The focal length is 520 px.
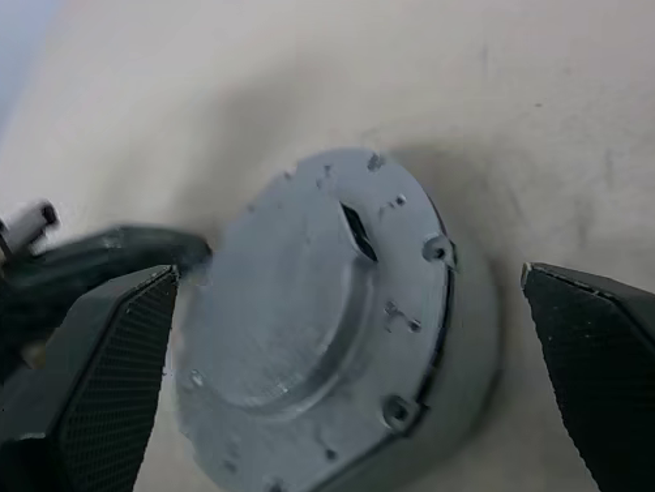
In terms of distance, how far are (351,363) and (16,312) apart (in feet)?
0.40

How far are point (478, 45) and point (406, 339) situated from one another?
0.358 ft

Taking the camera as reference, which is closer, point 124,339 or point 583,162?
point 124,339

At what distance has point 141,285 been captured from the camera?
0.280 feet

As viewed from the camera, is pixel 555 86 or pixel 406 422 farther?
pixel 555 86

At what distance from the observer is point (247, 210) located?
162 mm

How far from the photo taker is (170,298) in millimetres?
98

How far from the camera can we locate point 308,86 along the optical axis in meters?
0.22

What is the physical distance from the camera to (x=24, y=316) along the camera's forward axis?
0.17 m

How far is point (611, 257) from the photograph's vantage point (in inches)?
4.66

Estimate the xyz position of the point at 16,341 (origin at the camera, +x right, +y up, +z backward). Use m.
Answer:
(-0.104, -0.032, -0.167)

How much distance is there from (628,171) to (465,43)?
0.07 m

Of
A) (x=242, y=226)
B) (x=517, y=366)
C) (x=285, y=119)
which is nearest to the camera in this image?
(x=517, y=366)

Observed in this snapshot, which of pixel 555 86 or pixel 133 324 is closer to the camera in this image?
pixel 133 324

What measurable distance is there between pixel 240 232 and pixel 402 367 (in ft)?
0.25

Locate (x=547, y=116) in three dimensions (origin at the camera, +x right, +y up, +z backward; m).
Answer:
(0.059, 0.035, -0.141)

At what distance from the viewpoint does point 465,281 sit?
10.9 centimetres

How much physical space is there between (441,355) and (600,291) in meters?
0.03

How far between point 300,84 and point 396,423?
16.5 centimetres

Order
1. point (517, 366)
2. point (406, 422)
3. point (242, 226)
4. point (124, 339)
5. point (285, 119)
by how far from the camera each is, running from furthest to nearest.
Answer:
1. point (285, 119)
2. point (242, 226)
3. point (517, 366)
4. point (406, 422)
5. point (124, 339)

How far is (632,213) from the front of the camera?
11.9 centimetres

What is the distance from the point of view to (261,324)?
0.424 feet

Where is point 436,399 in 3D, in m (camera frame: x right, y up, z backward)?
(0.021, -0.030, -0.104)
